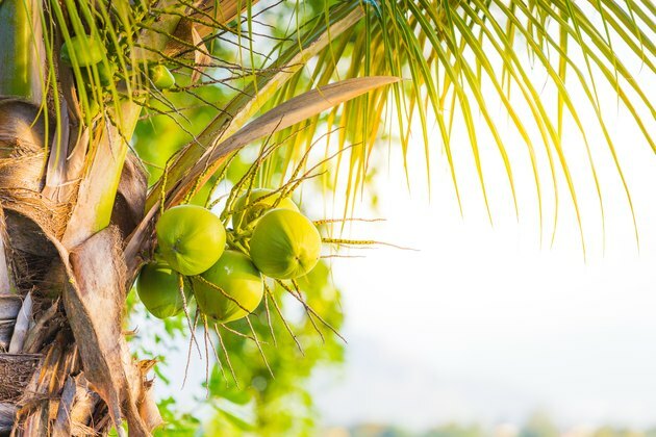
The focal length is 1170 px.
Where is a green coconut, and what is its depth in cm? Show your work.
Pixel: (231, 285)
Opposite edges: (203, 313), (254, 265)
Apparent size = sqrt((254 - 203)^2 + (313 - 265)^2) = 70 px
True size: about 16.8 cm
Distance = focal length * true size / apparent size = 1170 * 16.8 / 70 = 280.8 cm
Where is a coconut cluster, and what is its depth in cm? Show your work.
Pixel: (226, 261)
Opposite edges: (136, 288), (313, 226)
Apparent size = sqrt((313 - 136)^2 + (288 - 226)^2) = 188 px
True size: about 45.0 cm
Distance = focal length * true size / apparent size = 1170 * 45.0 / 188 = 280.1 cm
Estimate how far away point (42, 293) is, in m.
2.807
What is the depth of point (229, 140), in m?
2.951
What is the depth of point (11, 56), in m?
2.875
